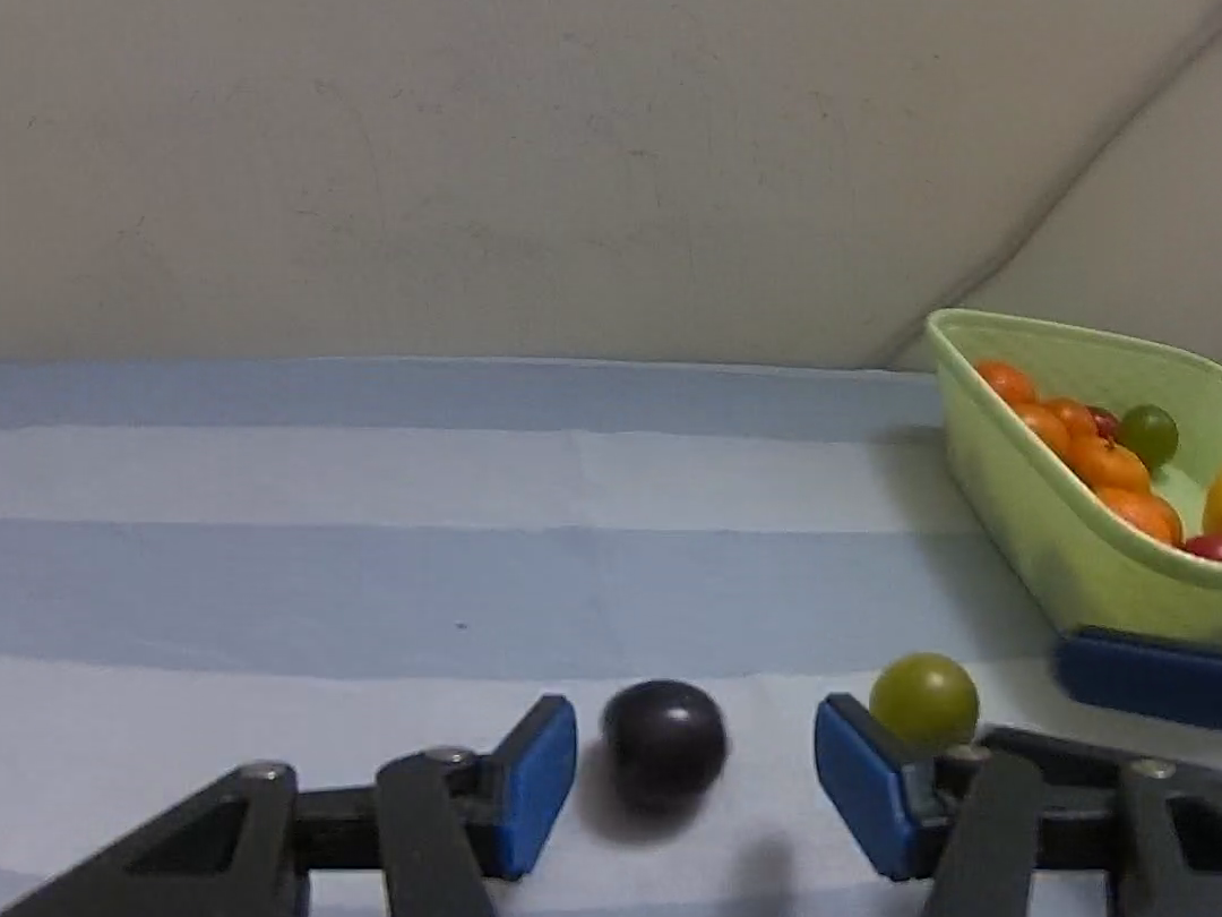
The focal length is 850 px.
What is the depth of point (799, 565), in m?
0.245
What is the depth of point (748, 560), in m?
0.243
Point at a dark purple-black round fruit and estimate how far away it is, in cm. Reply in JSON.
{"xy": [665, 729], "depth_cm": 15.8}
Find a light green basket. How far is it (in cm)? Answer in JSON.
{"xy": [1081, 560], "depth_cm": 21.1}
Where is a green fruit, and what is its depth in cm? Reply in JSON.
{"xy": [923, 693], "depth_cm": 17.7}
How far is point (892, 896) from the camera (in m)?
0.158
